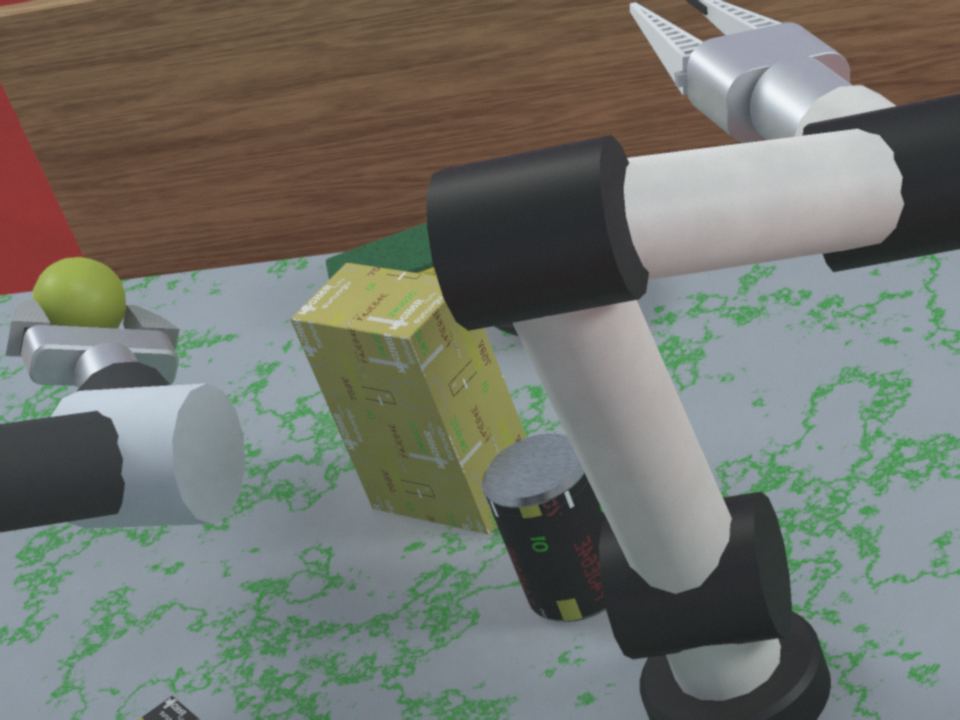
Q: Range to the box near (409, 393)?
A: 6.4 ft.
Q: I'd like the distance from the camera to the spot at (619, 289).
A: 4.9 ft.
Q: Would you say the can near (549, 525) lies more than 10 ft from where the camera is?
A: No.
